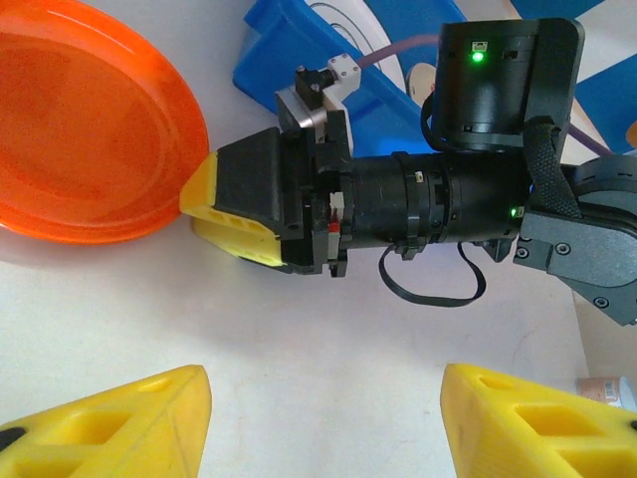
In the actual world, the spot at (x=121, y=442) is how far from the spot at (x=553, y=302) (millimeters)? 753
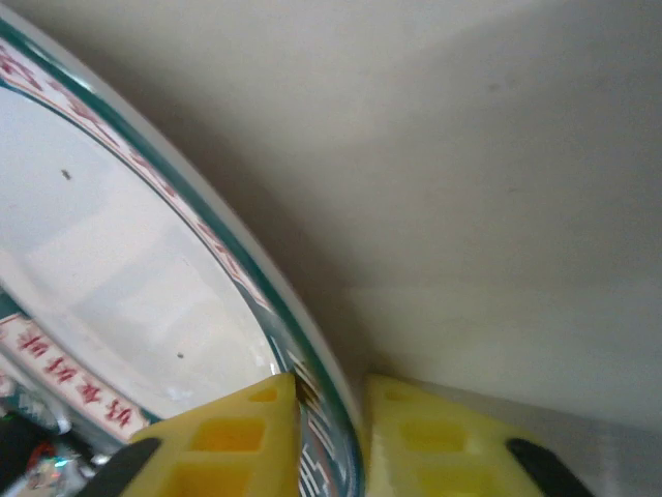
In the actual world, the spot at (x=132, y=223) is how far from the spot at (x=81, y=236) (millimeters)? 29
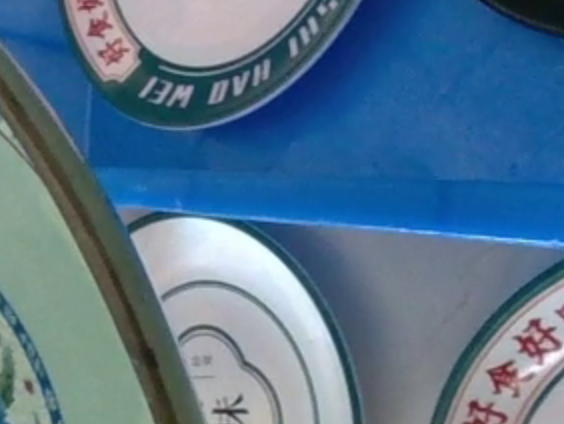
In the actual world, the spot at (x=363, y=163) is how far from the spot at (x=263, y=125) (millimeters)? 50
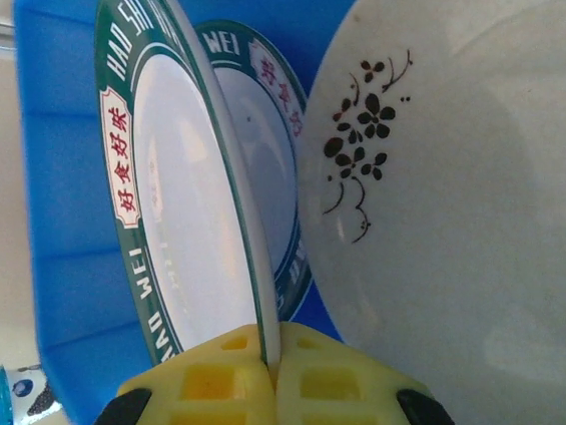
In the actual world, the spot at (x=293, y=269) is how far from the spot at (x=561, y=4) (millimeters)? 127
